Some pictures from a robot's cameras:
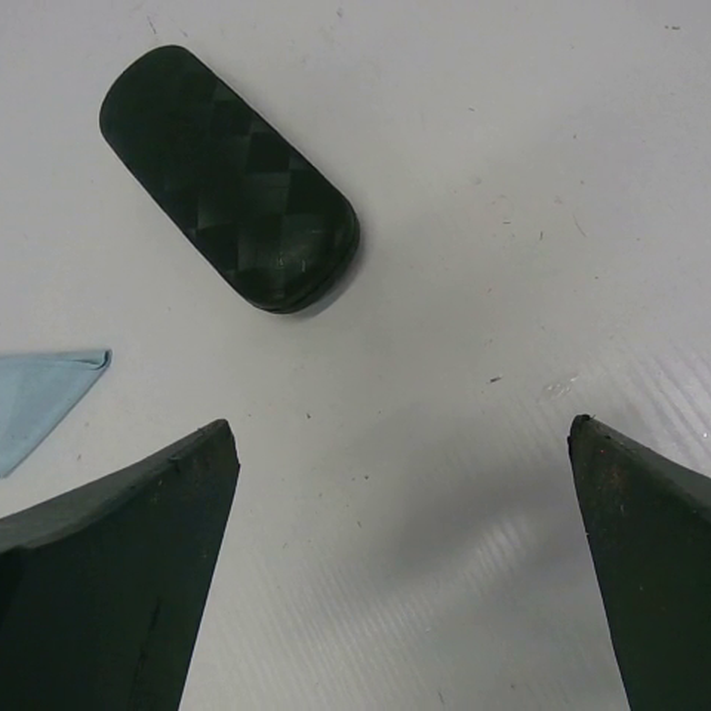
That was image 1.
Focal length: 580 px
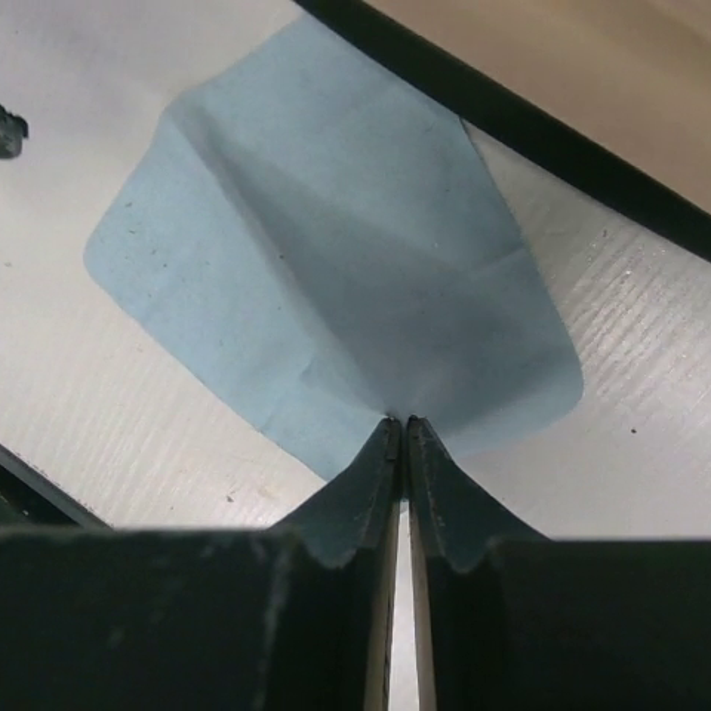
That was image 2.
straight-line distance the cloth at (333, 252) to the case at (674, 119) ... 3.9 inches
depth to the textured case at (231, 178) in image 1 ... 9.3 inches
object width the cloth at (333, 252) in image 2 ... 5.7 inches
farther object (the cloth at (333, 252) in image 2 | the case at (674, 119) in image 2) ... the cloth
